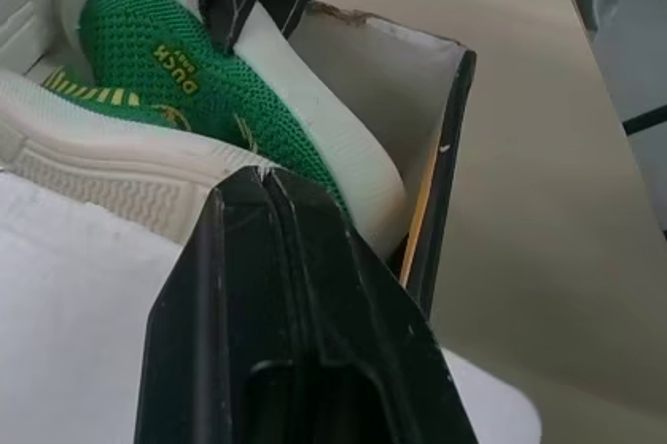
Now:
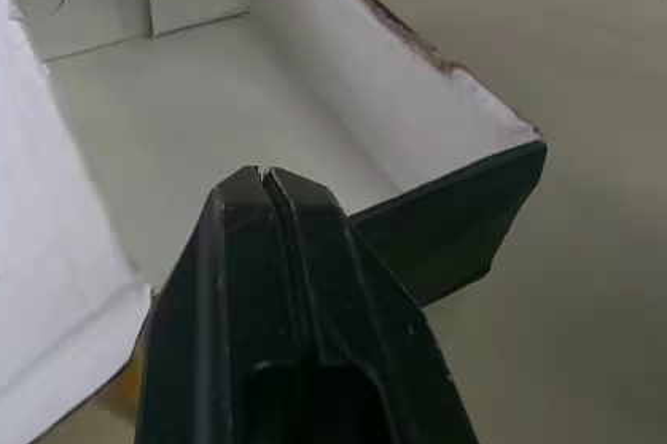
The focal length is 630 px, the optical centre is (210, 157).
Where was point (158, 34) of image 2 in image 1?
hidden
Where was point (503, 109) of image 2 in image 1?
moved
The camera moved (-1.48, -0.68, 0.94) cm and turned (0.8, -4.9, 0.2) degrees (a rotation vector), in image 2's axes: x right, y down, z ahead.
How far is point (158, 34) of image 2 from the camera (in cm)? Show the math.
In image 1: hidden, so can't triangulate
Depth ≈ 27.3 cm
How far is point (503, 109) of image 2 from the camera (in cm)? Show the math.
In image 1: it moved, so can't triangulate
Depth ≈ 16.8 cm
